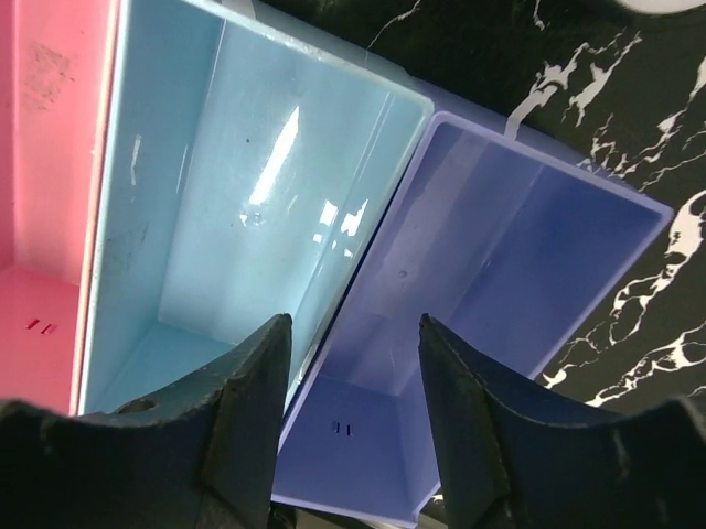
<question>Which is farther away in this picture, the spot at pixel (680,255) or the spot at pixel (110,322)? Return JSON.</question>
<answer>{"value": "spot at pixel (680,255)"}</answer>
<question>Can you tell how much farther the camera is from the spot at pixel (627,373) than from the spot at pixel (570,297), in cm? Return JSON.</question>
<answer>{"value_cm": 10.1}</answer>
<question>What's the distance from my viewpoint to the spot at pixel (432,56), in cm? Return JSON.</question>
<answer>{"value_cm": 16.4}</answer>
